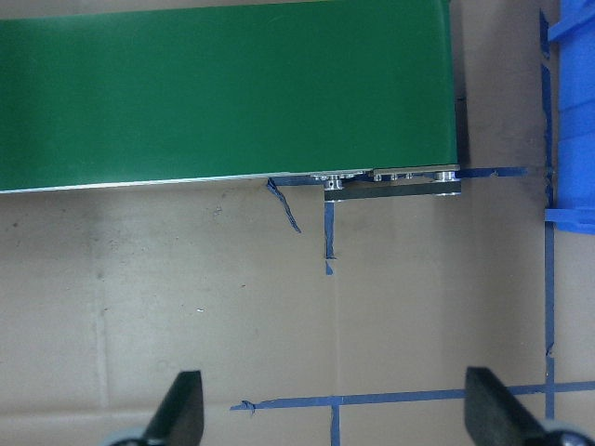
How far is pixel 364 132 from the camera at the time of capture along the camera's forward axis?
0.388 m

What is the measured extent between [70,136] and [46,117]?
0.027 meters

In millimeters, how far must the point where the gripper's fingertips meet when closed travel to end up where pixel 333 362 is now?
324

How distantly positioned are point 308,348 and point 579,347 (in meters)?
0.300

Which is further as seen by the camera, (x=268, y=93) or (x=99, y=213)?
(x=99, y=213)

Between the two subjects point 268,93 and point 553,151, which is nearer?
point 268,93

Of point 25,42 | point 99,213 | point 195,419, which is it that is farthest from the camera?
point 99,213

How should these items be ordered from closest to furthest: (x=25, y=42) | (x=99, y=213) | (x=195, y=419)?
(x=195, y=419) < (x=25, y=42) < (x=99, y=213)

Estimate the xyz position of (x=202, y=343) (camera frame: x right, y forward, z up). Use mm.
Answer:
(-104, 465, -129)

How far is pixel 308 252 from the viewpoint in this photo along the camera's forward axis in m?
0.463

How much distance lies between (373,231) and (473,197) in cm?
11.4

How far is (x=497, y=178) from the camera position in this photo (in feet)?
1.521

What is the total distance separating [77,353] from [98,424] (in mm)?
81

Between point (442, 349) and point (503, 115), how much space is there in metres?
0.261

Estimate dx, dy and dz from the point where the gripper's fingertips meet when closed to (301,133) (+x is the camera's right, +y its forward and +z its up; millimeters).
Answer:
(-10, 227, 138)

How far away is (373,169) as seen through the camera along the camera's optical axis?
38.6 cm

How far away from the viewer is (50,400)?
0.464 m

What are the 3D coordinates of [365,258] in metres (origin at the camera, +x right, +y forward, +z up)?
(0.071, 0.464, -0.038)

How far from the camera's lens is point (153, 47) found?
38.1 centimetres

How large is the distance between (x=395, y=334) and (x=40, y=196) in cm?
40.5

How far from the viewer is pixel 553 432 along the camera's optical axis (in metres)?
0.104

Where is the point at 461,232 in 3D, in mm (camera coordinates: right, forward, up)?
(174, 465, -10)

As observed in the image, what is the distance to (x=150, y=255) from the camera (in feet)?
1.504

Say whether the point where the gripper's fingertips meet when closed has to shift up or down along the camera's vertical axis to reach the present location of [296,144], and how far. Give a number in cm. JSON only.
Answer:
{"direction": "up", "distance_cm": 12.8}

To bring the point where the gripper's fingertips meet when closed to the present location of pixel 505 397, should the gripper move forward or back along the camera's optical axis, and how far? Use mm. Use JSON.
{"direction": "back", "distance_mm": 38}

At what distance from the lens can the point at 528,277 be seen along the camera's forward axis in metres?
0.470

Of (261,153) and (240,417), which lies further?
(240,417)
